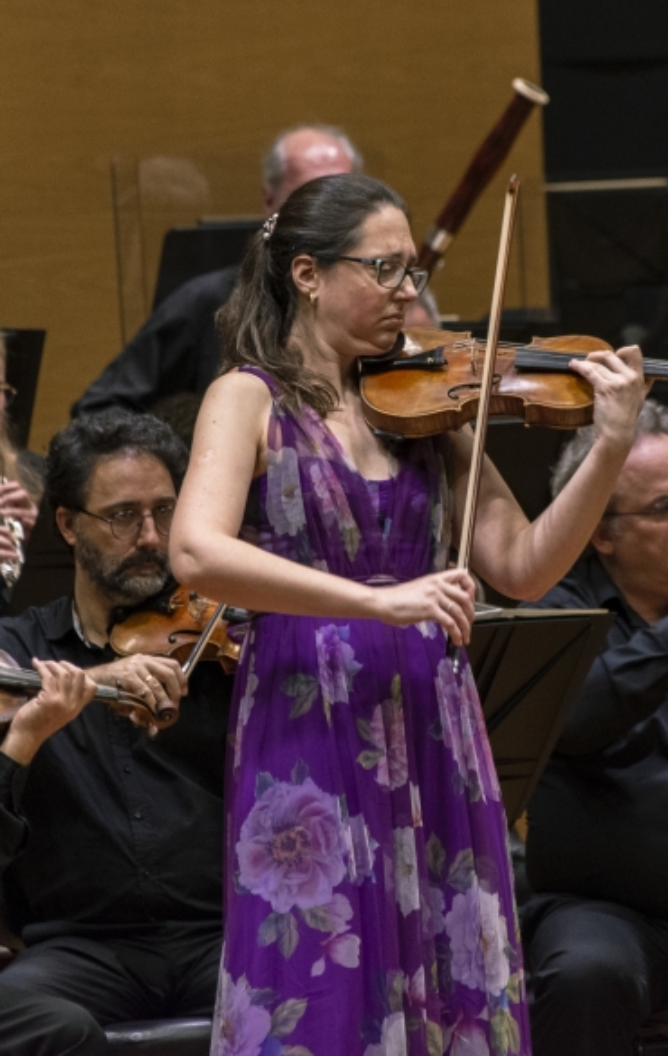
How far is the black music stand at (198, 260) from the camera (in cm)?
1397.9
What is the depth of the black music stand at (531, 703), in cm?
1222.8
